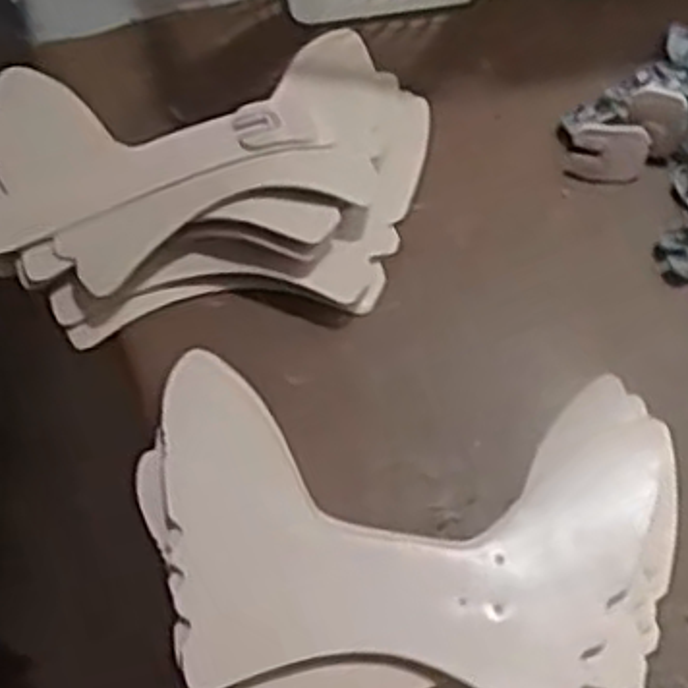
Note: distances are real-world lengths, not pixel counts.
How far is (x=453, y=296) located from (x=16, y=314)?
30.25 inches

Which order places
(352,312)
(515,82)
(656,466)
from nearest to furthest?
(656,466) < (352,312) < (515,82)

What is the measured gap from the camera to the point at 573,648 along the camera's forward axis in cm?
45.8

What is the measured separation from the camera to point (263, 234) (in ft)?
1.832

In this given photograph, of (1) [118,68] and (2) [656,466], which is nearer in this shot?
(2) [656,466]

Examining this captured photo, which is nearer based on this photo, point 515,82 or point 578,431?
point 578,431

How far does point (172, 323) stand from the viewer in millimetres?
568

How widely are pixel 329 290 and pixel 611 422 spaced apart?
5.79 inches

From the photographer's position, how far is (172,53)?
66.0cm

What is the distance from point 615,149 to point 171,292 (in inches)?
9.50

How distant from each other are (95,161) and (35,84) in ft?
0.254

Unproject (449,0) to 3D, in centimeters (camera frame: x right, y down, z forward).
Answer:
(6.1, -20.0, 67.1)

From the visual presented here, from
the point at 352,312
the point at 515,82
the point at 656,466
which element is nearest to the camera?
the point at 656,466

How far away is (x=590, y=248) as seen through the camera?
58.8 centimetres

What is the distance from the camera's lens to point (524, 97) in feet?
2.116

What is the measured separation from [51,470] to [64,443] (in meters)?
0.031

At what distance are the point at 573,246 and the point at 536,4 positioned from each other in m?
0.173

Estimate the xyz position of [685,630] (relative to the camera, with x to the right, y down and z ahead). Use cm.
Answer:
(14.3, 12.0, 47.9)

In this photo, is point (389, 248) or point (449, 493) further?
point (389, 248)

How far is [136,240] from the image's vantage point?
55.8 centimetres

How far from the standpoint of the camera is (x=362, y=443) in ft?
1.735

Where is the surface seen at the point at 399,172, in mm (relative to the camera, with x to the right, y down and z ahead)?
(28, -88, 594)

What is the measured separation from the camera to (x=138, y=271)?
1.843 feet
